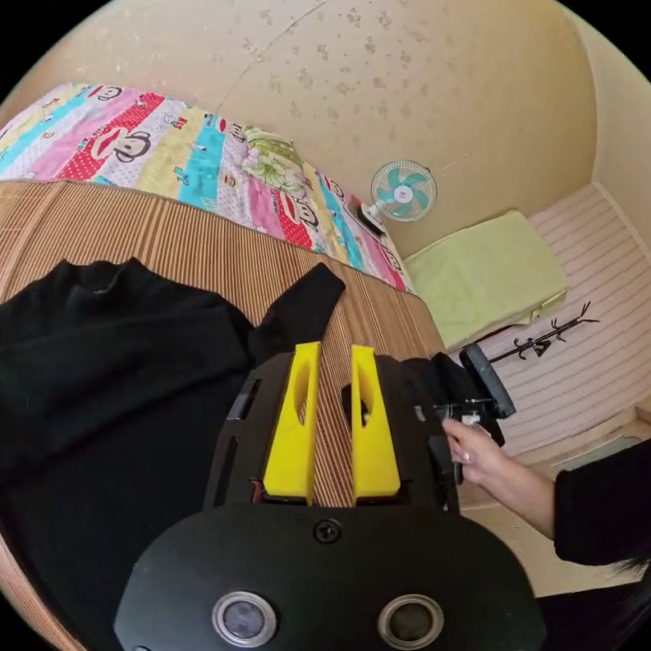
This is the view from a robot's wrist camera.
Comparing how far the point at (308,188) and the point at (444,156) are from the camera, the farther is the point at (444,156).
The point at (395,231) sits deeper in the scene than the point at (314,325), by 1236 mm.
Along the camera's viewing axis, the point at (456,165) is 1243 mm out.
